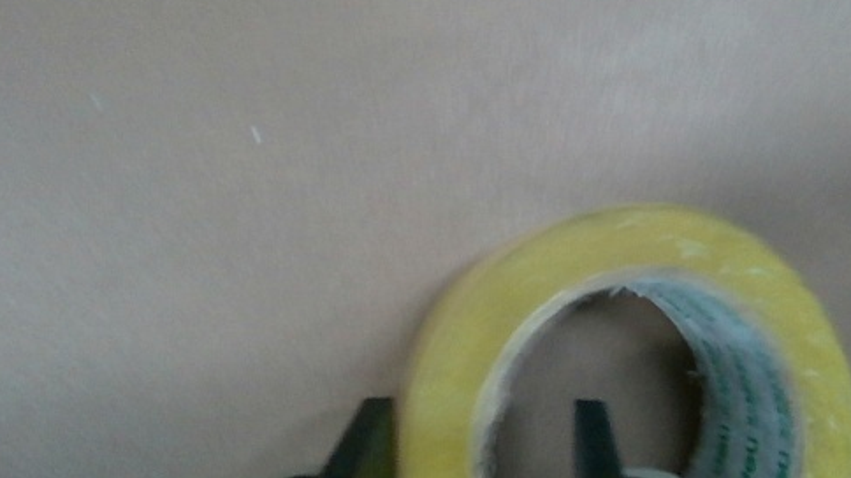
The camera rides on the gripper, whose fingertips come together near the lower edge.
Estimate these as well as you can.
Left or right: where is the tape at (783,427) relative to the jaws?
To grasp the tape at (783,427), the jaws have to slide right.
